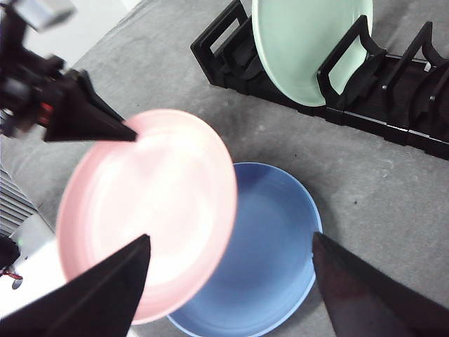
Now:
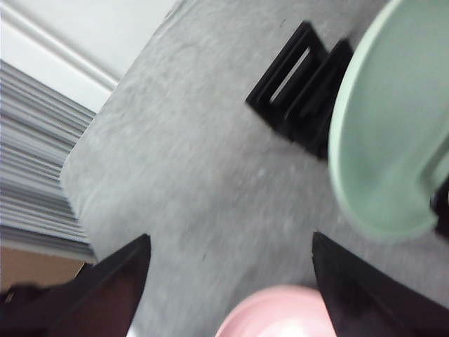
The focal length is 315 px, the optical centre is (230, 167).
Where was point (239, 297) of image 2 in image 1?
hidden
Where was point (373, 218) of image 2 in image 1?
[280, 81]
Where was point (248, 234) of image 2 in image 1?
hidden
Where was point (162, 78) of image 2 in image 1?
[112, 62]
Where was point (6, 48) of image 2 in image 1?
out of view
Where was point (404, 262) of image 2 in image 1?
[304, 142]
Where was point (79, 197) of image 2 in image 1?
[15, 160]
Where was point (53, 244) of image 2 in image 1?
out of view
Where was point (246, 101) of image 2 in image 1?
[192, 46]
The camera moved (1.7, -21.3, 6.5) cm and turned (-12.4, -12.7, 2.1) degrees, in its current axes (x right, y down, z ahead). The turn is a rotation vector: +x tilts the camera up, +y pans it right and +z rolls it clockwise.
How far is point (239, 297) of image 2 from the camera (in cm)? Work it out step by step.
Match in image 1: hidden, so can't triangulate
Estimated depth ~ 38.1 cm
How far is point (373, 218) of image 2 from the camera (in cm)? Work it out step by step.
Match in image 1: (280, 81)
Lens distortion: small
Without the rotation = (280, 81) rotated by (12.4, 12.7, -2.1) degrees = (359, -11)
Disparity in y = -11 - 218 = -229 px
Pixels from centre = -11 - 167 = -178 px
Depth = (focal length * move down - pixels from centre * move ahead) / disparity = (315 * (-21.3) - (-178) * 6.5) / (-229) = (-6709.5 - (-1157)) / (-229) = -5552.5 / (-229) = 24.2 cm
